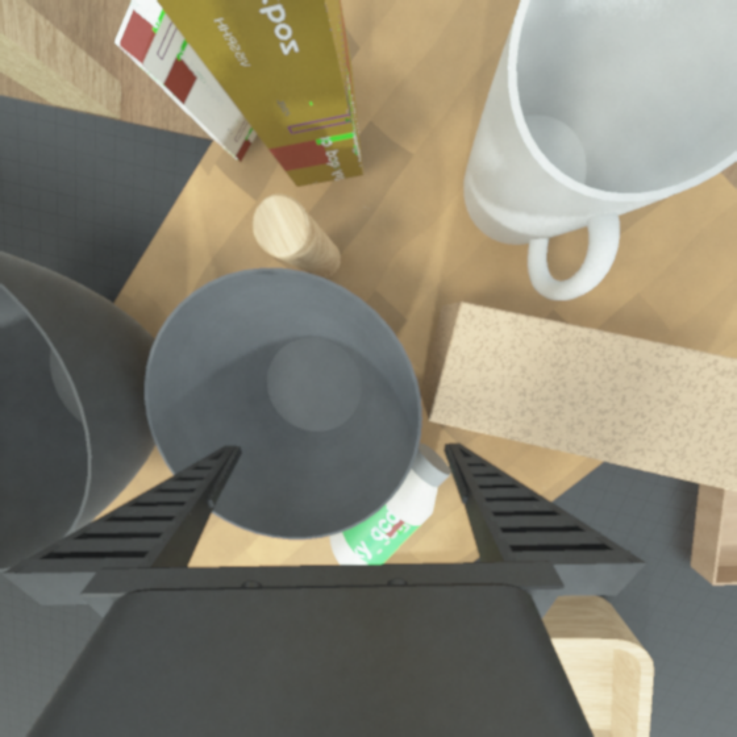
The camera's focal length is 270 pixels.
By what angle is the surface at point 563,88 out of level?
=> 84 degrees
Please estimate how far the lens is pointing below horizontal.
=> 78 degrees
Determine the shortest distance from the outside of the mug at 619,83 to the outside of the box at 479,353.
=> 1.2 centimetres
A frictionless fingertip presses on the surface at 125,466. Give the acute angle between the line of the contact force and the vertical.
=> 79 degrees
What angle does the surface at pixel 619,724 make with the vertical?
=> 0 degrees
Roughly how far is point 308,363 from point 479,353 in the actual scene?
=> 12.8 centimetres
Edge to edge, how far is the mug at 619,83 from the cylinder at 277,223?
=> 8.6 centimetres
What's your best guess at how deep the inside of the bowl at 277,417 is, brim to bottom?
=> 6.9 centimetres
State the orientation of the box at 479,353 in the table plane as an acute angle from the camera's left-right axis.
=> 12 degrees
